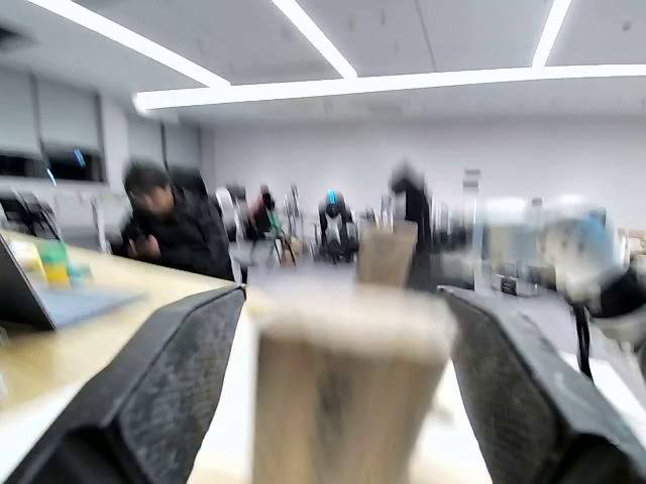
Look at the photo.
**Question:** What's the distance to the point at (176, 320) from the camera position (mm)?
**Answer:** 66 mm or so.

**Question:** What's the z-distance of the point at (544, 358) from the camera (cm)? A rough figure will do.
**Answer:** About 6 cm.

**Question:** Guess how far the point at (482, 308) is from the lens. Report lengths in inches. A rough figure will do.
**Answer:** The point at (482, 308) sits about 3 in away.

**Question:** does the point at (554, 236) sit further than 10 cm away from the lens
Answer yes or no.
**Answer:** yes

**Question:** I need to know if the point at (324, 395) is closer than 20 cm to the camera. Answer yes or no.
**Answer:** yes

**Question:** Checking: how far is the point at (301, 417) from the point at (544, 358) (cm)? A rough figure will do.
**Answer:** They're about 6 cm apart.

